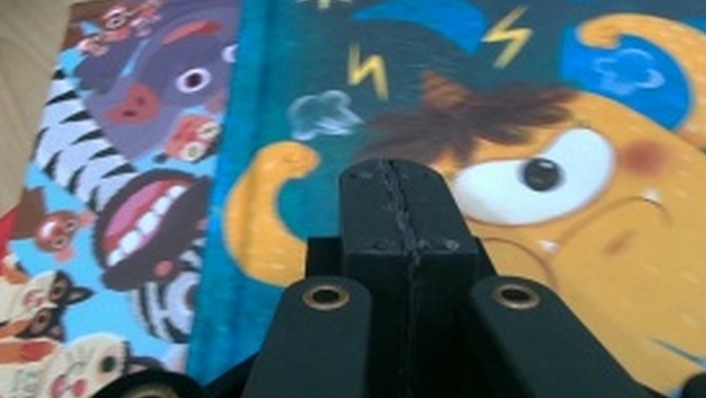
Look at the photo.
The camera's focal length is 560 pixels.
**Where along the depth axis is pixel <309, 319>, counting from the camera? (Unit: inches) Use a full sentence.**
Pixel <309, 319> is at a depth of 2.6 inches.

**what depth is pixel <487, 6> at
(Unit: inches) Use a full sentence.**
Judging by eye, pixel <487, 6> is 5.8 inches from the camera.

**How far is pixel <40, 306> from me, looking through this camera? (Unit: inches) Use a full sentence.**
Pixel <40, 306> appears at a camera distance of 5.0 inches.

